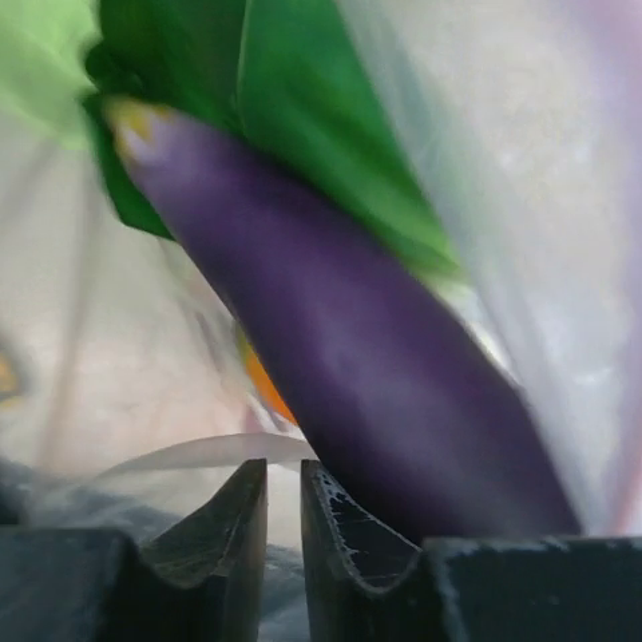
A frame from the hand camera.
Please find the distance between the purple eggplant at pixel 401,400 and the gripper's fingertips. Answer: 1.5 inches
